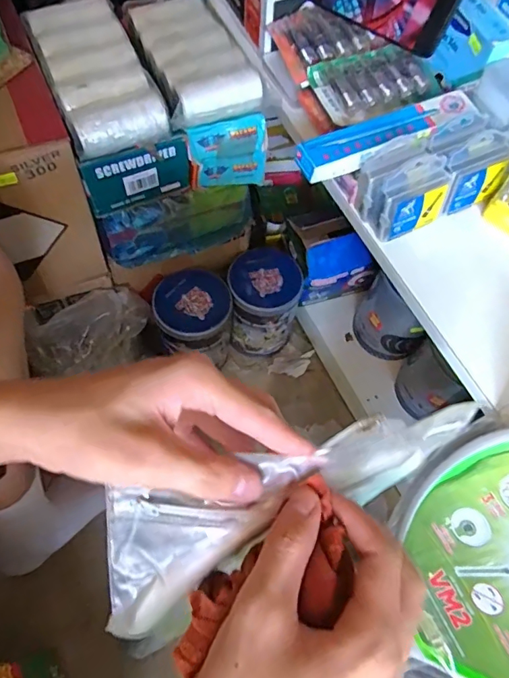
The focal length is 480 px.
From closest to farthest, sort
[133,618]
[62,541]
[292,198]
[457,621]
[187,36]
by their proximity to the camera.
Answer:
[133,618], [457,621], [187,36], [62,541], [292,198]

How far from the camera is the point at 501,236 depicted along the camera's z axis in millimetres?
534

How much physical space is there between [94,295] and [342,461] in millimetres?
489

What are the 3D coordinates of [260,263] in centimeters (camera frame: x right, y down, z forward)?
(0.9, -11.5, 73.2)

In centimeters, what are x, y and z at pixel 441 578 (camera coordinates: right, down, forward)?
(17.9, 23.0, 45.3)

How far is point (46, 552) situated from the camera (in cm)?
62.0

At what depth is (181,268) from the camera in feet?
2.336

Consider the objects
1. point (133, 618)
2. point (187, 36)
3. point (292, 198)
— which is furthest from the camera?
point (292, 198)

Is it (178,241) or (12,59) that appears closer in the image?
(12,59)

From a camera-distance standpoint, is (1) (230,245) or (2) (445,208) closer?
(2) (445,208)

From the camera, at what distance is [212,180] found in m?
0.576

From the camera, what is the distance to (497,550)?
0.417m

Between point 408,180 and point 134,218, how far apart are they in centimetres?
31.9

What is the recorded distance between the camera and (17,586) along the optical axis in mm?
673

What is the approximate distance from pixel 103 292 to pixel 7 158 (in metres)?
0.229

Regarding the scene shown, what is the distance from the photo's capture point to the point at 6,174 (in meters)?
0.455

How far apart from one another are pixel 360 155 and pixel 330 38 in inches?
6.94

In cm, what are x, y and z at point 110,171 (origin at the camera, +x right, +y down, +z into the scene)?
(-15.3, -17.7, 50.7)

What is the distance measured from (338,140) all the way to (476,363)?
30.6 centimetres

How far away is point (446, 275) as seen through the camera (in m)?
0.571

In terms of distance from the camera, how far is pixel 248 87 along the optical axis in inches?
20.15

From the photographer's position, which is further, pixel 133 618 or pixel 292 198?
pixel 292 198
